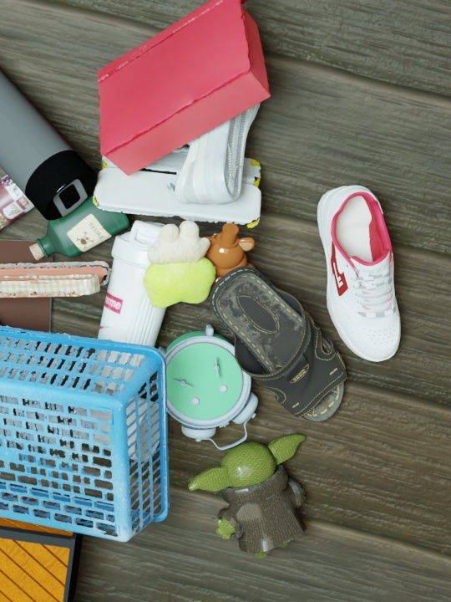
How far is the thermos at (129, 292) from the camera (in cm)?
100.5
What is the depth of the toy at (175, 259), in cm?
92.9
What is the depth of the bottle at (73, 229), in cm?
100.8
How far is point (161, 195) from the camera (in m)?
0.962
